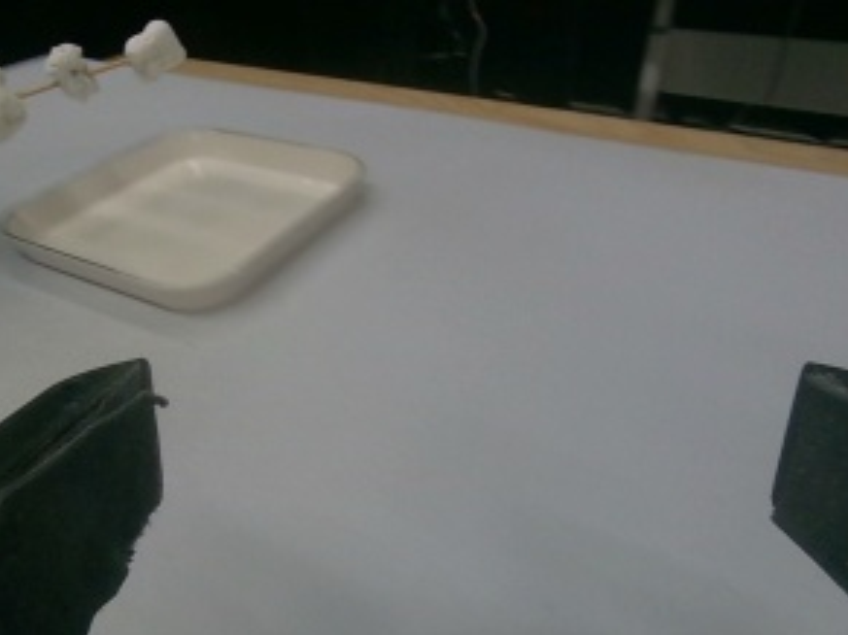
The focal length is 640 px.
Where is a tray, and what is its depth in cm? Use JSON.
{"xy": [176, 222], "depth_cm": 34.5}
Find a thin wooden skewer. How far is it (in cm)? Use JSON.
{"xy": [109, 65], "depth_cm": 58.2}
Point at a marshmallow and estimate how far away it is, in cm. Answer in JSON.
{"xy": [68, 74], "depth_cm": 28.4}
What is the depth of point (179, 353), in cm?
25.9
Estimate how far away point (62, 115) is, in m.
0.49
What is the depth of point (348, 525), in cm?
19.3
